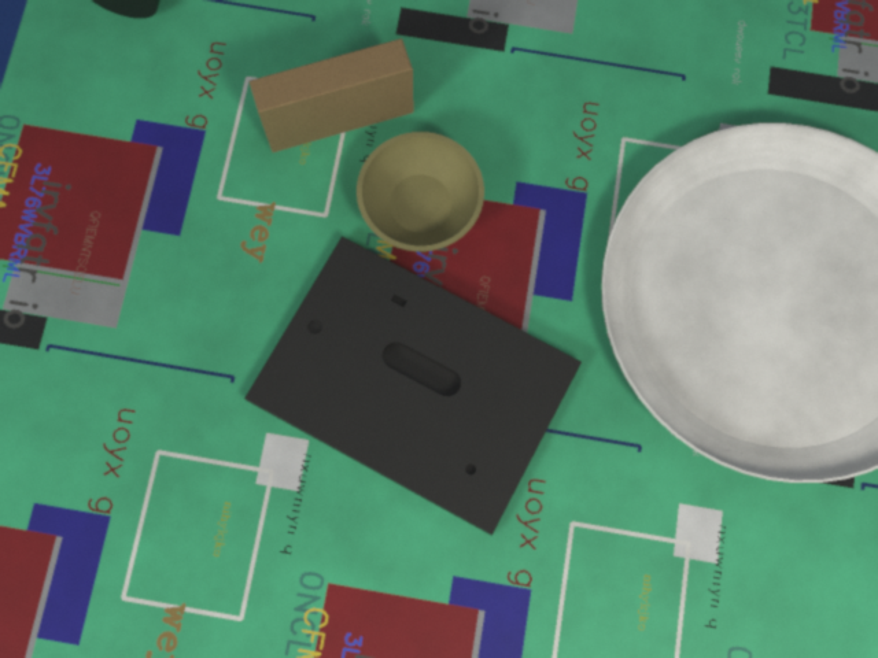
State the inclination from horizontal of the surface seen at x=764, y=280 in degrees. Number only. 0
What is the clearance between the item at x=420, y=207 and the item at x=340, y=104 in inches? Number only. 1
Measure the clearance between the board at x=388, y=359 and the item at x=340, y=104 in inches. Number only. 3
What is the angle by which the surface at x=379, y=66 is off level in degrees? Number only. 0
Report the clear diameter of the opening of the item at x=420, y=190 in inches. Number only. 3
